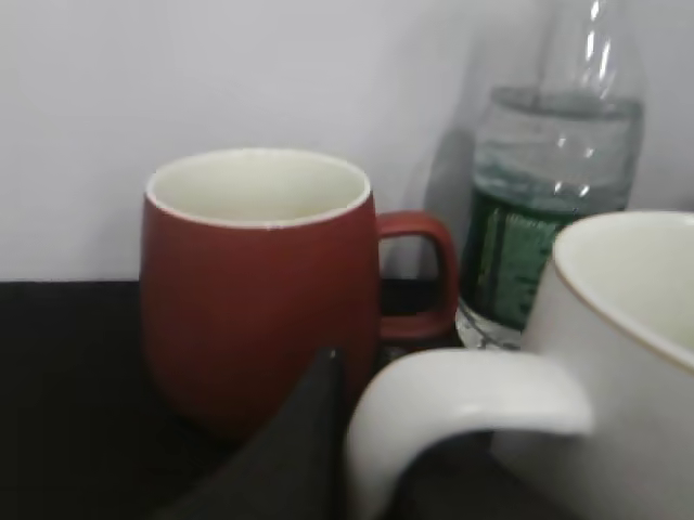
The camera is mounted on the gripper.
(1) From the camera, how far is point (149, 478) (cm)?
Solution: roughly 15.6 cm
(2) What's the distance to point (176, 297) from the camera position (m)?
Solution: roughly 0.148 m
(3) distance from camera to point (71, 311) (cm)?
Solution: roughly 23.0 cm
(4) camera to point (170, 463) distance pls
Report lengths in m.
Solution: roughly 0.162 m
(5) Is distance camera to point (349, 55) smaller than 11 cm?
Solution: no
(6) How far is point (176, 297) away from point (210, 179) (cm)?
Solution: roughly 6.4 cm
